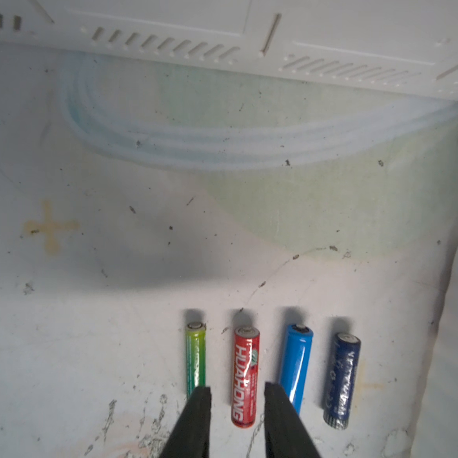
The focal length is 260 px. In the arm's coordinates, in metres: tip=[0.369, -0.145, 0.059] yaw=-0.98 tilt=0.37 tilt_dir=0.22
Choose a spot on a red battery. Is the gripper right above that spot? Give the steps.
Red battery: at (244, 366)
Spot straight below the gripper: (226, 325)
Offset right in the picture ~ 0.009 m
Offset up in the picture ~ -0.016 m
Picture right, in the arm's axes = (cos(yaw), sin(yaw)) = (cos(-0.98), sin(-0.98)) = (0.557, -0.830)
Picture up, in the arm's axes = (-sin(yaw), cos(yaw)) = (0.830, 0.557)
Move = offset right * picture right + offset up * picture up = 0.009 * (0.557, -0.830) + (-0.016) * (0.830, 0.557) = (-0.008, -0.016) m
Target = tip + move = (0.369, -0.145) + (-0.008, -0.016) = (0.361, -0.161) m
Distance to move = sqrt((-0.008)**2 + (-0.016)**2) = 0.018 m
Lined up (within 0.02 m)? 0.018 < 0.02, so yes
